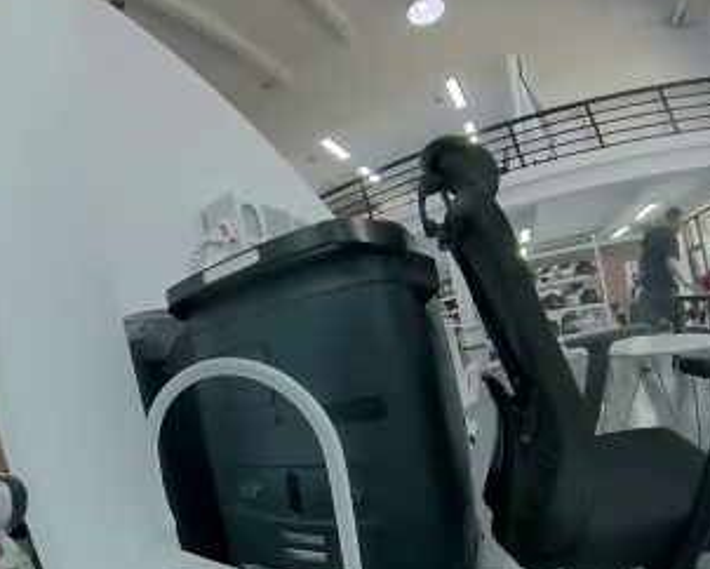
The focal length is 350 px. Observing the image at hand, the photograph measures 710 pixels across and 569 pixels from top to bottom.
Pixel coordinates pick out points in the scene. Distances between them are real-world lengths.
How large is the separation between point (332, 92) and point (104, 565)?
6450 mm

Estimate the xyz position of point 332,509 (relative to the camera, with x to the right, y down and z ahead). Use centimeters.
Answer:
(-2.1, 41.2, 58.4)

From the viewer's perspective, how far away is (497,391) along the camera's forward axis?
716 millimetres

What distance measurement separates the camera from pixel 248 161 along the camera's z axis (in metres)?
2.819

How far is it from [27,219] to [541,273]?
5.823 meters

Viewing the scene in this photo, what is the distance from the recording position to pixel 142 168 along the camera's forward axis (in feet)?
5.904

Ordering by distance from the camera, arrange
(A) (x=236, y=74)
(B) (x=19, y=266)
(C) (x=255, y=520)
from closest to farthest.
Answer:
(B) (x=19, y=266) < (C) (x=255, y=520) < (A) (x=236, y=74)

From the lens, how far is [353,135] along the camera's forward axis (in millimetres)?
6008

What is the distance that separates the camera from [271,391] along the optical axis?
64.5cm

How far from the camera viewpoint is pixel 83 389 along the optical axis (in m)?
0.466

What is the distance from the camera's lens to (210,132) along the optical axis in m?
2.506

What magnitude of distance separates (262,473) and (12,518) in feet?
2.035

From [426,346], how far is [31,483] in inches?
28.76

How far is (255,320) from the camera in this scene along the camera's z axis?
2.210 ft

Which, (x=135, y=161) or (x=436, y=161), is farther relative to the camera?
(x=135, y=161)

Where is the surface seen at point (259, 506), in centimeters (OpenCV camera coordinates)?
(-18.2, 46.3, 63.2)

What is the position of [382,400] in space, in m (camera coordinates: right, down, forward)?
(0.052, 0.193, 0.598)

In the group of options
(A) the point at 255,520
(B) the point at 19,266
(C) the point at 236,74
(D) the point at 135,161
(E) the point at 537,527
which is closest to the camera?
(B) the point at 19,266

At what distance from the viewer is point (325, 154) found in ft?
20.459

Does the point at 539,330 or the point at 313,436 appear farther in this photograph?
the point at 313,436

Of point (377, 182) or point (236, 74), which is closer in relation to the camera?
point (236, 74)

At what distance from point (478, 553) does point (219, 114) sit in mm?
3127

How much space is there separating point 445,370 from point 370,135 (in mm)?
5824
